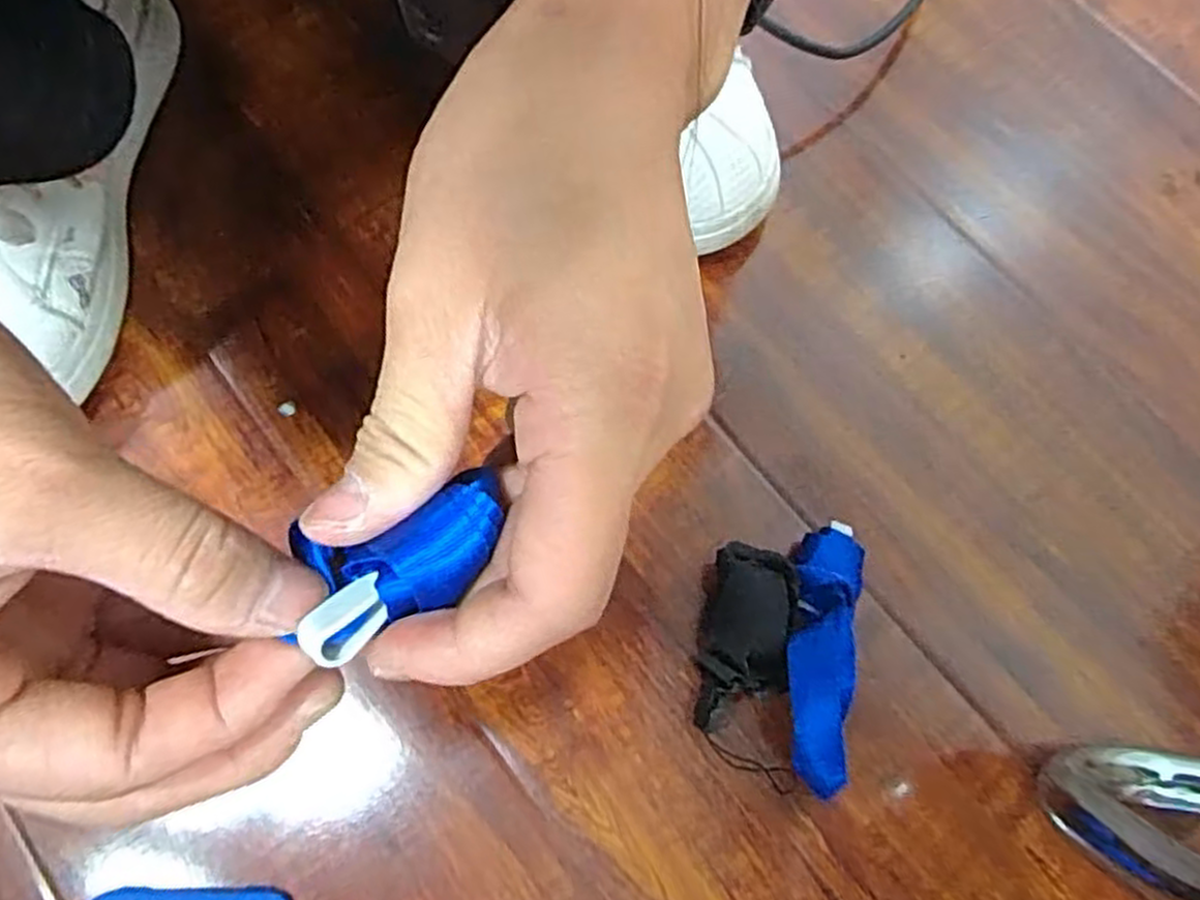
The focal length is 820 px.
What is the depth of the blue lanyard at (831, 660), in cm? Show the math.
Edges: (833, 521), (815, 796)
Physical span ≈ 10.0 cm
Span in the image = sqrt((833 - 815)^2 + (796 - 521)^2) = 276 px
Distance from the camera = focal length * physical span / span in the image = 820 * 10.0 / 276 = 29.7 cm
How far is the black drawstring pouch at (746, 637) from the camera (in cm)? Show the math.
Edges: (739, 541), (709, 731)
Physical span ≈ 7.1 cm
Span in the image = sqrt((739 - 709)^2 + (731 - 541)^2) = 192 px
Distance from the camera = focal length * physical span / span in the image = 820 * 7.1 / 192 = 30.3 cm
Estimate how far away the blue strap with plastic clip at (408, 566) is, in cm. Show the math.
Edges: (294, 557), (504, 493)
Physical span ≈ 4.2 cm
Span in the image = sqrt((504 - 294)^2 + (557 - 493)^2) = 220 px
Distance from the camera = focal length * physical span / span in the image = 820 * 4.2 / 220 = 15.7 cm
